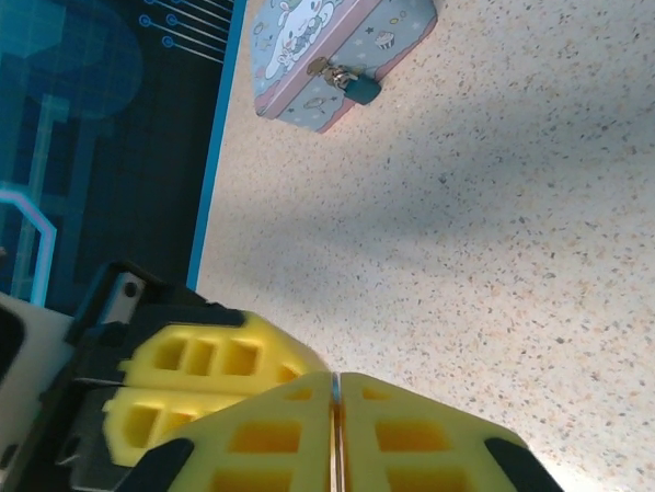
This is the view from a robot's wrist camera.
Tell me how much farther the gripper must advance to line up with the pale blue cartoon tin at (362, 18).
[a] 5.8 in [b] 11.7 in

b

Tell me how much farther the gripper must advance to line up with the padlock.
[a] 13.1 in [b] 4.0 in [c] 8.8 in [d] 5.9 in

a

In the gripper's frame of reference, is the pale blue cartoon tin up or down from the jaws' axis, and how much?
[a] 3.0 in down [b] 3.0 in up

b

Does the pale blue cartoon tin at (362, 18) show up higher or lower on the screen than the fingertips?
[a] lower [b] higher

b

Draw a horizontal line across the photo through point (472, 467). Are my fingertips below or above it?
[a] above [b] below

a

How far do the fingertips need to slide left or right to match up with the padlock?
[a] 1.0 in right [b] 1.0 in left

a

